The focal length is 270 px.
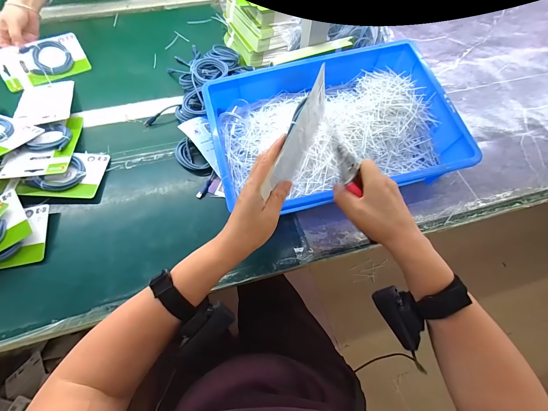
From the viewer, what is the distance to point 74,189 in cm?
48.6

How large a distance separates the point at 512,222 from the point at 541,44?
117.1 cm

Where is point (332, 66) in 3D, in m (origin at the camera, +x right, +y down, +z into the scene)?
(0.118, -0.281, 0.539)

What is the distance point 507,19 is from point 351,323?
1139mm

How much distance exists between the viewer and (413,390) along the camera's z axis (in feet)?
3.025

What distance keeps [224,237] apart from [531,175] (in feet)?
2.002

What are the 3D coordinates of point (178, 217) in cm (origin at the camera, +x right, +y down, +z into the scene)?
(-17.2, 2.2, 48.0)

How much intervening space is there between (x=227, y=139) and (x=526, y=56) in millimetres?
827

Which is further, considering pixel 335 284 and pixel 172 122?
pixel 335 284

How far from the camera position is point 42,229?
1.472 ft

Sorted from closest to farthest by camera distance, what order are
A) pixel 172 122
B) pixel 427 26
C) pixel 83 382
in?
pixel 83 382, pixel 172 122, pixel 427 26

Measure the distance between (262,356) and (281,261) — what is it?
0.496 ft

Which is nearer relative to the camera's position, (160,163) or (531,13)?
(160,163)

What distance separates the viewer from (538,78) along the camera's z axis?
26.21 inches

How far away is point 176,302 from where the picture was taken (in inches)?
11.89

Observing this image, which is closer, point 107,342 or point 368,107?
point 107,342

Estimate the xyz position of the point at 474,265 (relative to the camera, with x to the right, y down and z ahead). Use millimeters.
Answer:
(1290, 387, 1718)

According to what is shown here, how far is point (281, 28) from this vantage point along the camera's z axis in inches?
23.41

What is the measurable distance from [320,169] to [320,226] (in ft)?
0.329

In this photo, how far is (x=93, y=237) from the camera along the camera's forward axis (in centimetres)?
45.2

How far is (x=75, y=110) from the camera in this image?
583 mm

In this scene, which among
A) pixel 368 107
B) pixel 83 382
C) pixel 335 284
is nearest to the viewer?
pixel 83 382

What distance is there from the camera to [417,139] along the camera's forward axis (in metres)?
0.522
